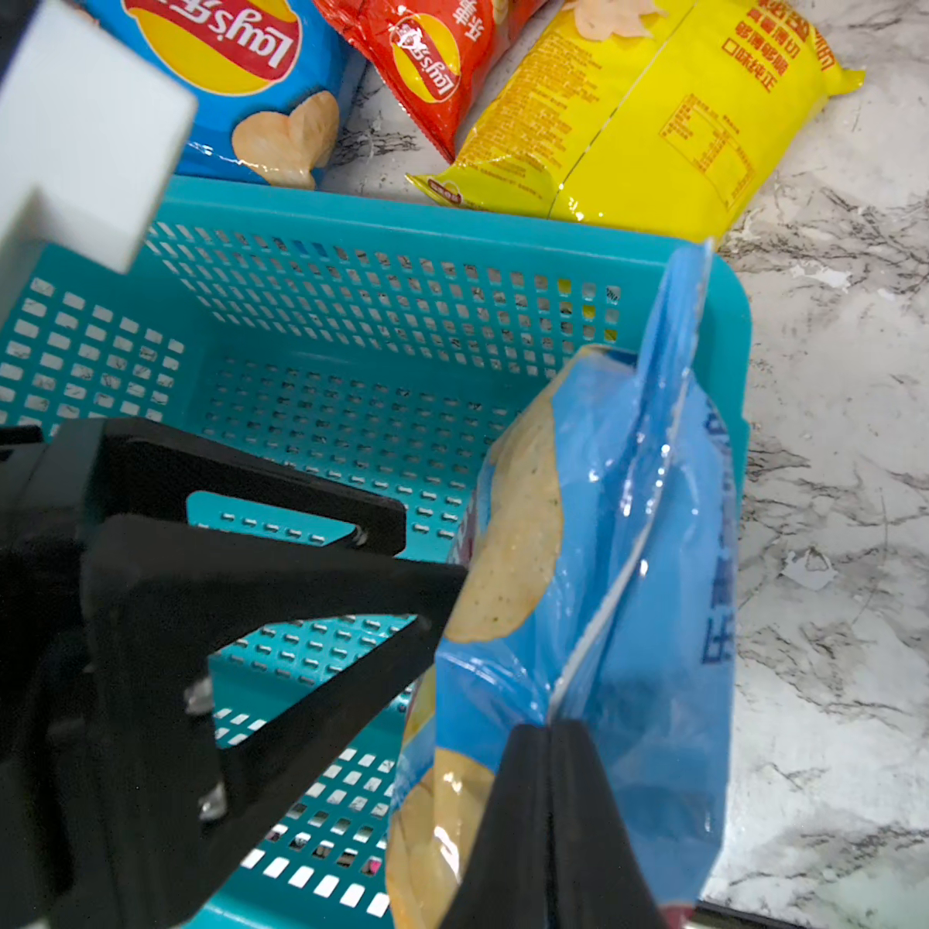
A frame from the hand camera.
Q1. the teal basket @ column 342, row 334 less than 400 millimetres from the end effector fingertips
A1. Yes.

